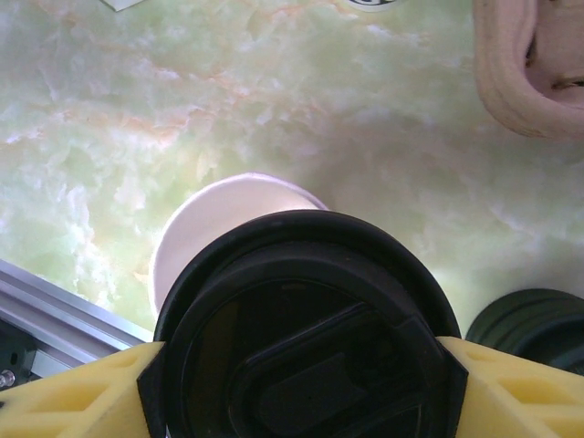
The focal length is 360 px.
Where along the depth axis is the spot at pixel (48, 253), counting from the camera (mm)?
Roughly 295 mm from the viewpoint.

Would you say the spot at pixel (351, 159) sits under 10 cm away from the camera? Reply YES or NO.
NO

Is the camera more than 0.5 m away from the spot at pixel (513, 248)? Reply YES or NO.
NO

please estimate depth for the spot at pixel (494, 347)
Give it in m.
I'd say 0.182 m.

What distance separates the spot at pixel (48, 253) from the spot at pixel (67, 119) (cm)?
~11.2 cm

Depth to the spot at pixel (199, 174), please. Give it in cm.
26.2 cm, roughly.

